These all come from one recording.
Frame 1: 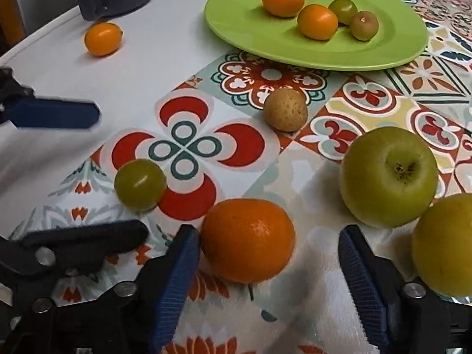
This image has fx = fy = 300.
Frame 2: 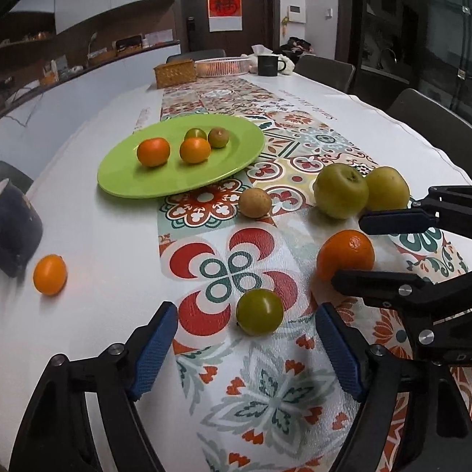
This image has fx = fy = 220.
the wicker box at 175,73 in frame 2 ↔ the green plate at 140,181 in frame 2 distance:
72.2 centimetres
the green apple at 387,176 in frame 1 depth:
12.2 centimetres
